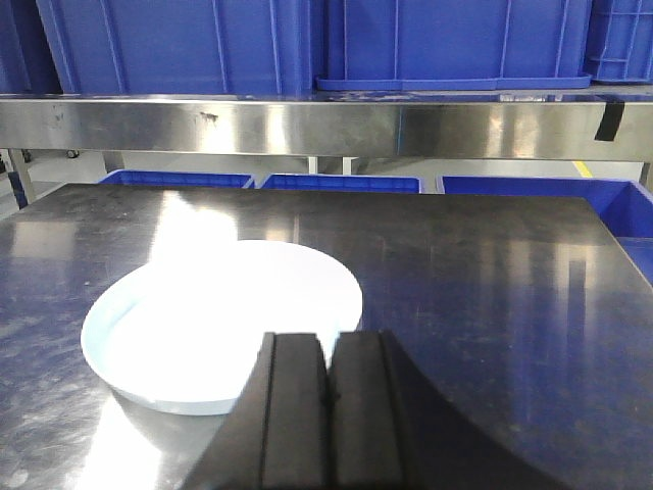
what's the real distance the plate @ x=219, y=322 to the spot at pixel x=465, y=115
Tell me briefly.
The distance separating the plate @ x=219, y=322 and the spot at pixel x=465, y=115 is roughly 31.9 centimetres.
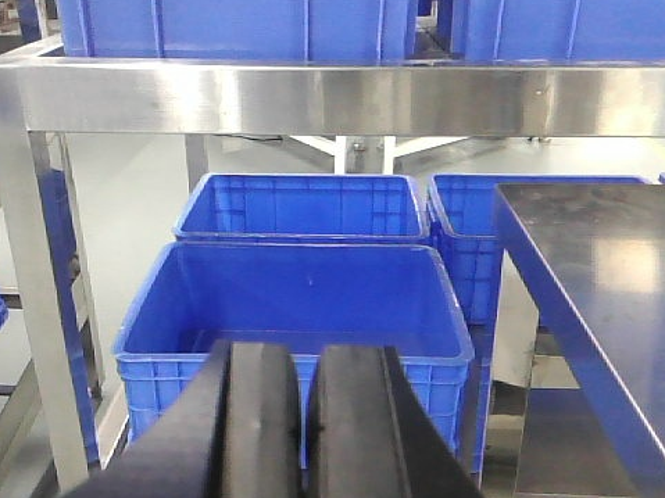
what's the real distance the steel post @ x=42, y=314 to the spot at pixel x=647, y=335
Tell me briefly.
The distance separating the steel post @ x=42, y=314 and the spot at pixel x=647, y=335 is roughly 52.5 centimetres.
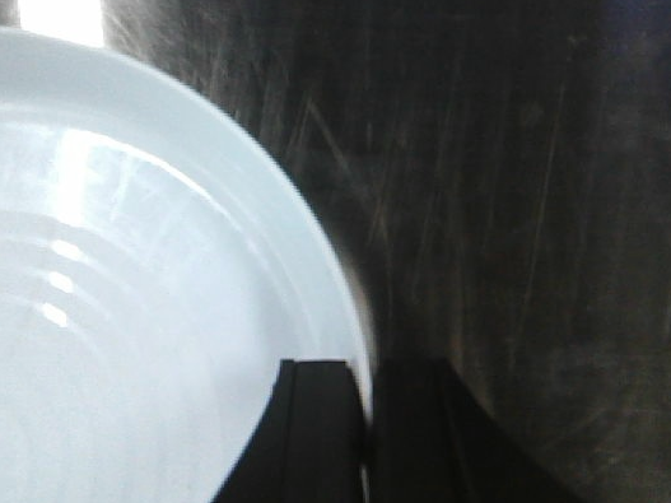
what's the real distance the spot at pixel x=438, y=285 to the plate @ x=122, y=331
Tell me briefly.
The distance separating the spot at pixel x=438, y=285 and the plate @ x=122, y=331 is roughly 7.1 centimetres.
